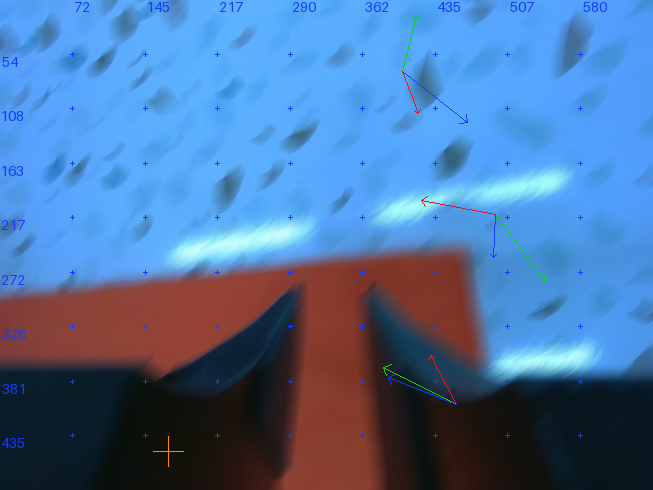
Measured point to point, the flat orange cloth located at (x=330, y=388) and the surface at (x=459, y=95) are 7.4 inches apart.
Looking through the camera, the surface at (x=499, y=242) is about 8.6 inches away.
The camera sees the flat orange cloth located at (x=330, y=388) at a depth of 9.8 inches.
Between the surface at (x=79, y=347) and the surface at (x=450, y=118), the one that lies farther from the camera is the surface at (x=79, y=347).
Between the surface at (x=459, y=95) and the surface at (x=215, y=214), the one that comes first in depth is the surface at (x=459, y=95).
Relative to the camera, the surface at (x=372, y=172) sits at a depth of 9.2 inches.
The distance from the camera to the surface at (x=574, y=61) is 8.0 inches.
